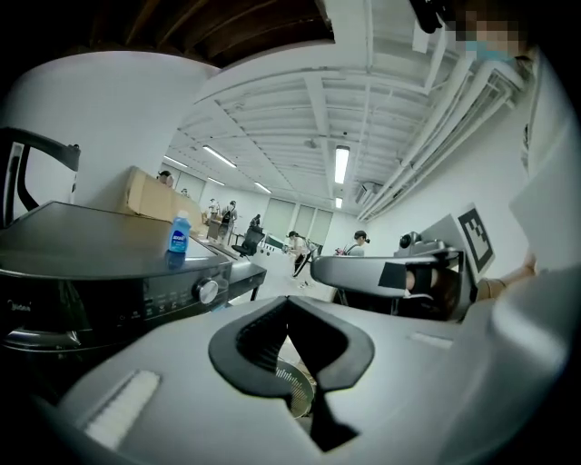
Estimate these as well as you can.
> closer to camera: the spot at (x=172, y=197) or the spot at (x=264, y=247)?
spot at (x=172, y=197)
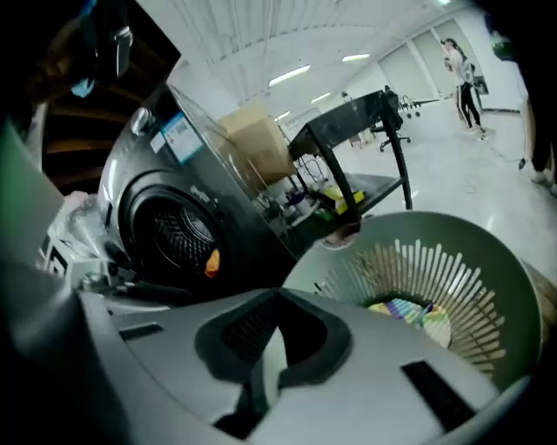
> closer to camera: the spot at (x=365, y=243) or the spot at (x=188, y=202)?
spot at (x=365, y=243)
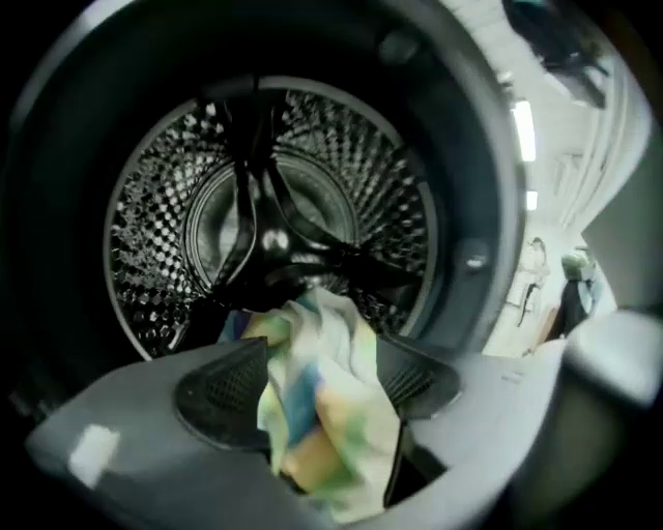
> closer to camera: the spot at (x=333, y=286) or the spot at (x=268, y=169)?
spot at (x=268, y=169)
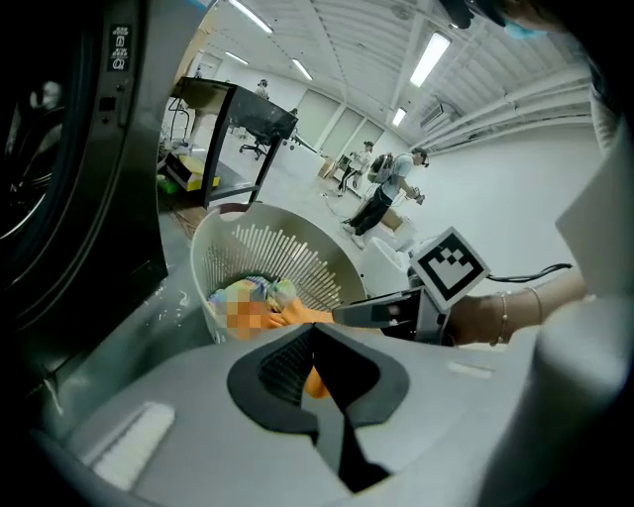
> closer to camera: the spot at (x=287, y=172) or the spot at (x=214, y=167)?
spot at (x=214, y=167)
